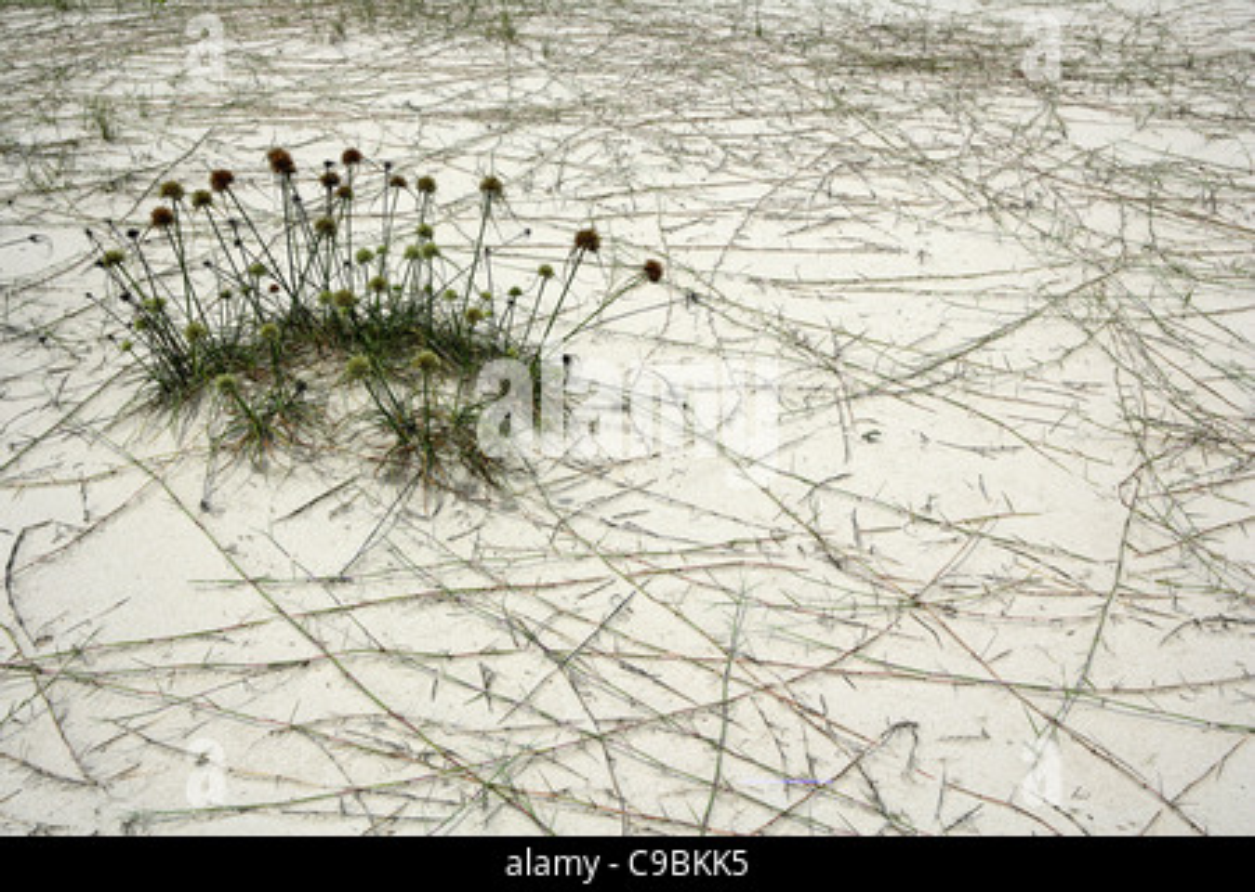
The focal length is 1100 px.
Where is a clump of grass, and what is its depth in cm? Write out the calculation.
Position in the image: (336, 305)
Opposite edges: (107, 277), (659, 277)
Apparent size = 659 - 107 = 552 px
Real size ≈ 70.0 cm
Depth = focal length × real size / apparent size = 1100 × 70.0 / 552 = 139.5 cm
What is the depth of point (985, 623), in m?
1.120
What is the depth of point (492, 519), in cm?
121.0
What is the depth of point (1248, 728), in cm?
103.2
